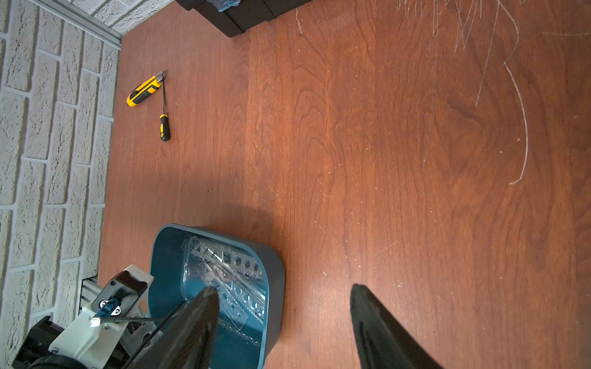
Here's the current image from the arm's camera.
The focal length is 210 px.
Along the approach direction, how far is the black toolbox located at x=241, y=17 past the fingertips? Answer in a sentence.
The approach-axis offset between the TCP and the black toolbox located at x=241, y=17 is 36.2 cm.

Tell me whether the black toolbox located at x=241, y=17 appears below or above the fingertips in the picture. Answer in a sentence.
The black toolbox located at x=241, y=17 appears above the fingertips in the picture.

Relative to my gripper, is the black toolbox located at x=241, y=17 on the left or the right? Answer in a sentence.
From the hand's current position, the black toolbox located at x=241, y=17 is to the left.

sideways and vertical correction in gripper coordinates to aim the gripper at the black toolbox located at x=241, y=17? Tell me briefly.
You'd move 8.1 cm to the left and 16.3 cm up.

